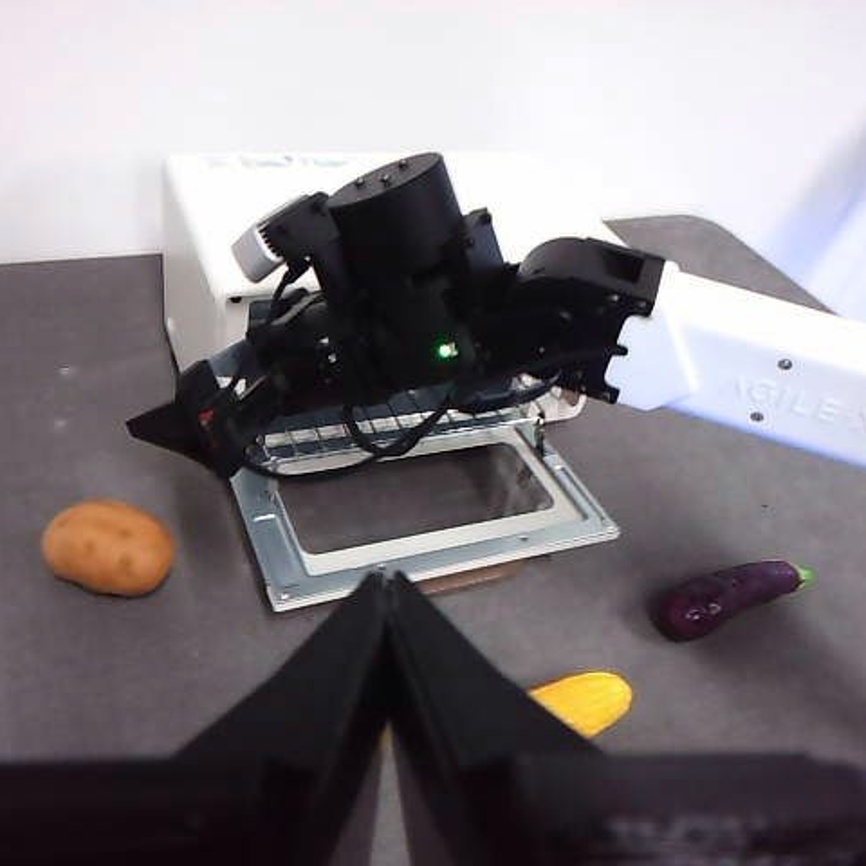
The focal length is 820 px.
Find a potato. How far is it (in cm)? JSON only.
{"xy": [110, 545], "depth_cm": 56.9}
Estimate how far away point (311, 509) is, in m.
0.691
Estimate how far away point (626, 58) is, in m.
1.005
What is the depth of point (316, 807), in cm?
7.4
